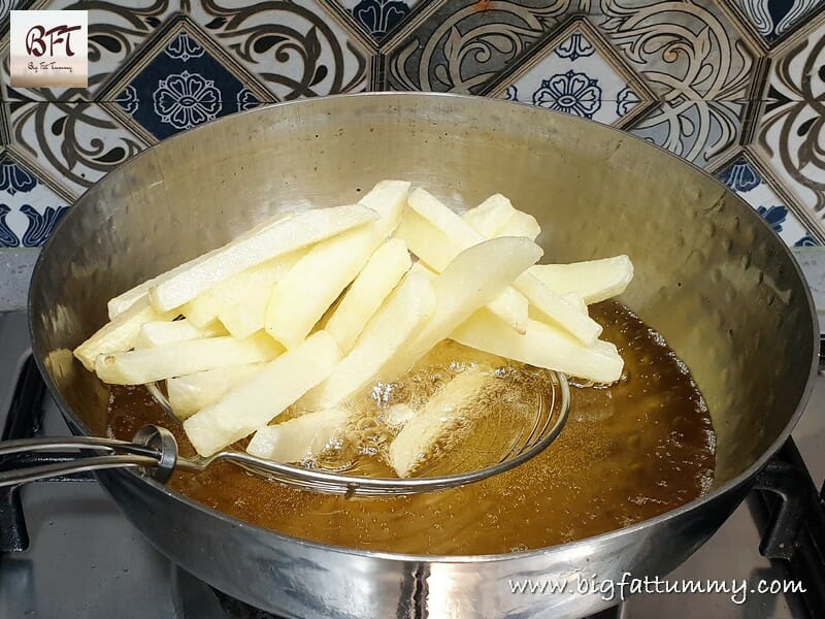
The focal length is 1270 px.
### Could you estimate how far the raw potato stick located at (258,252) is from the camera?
The depth is 43.6 cm.

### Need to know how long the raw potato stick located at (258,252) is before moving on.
Looks like 8.0 cm.

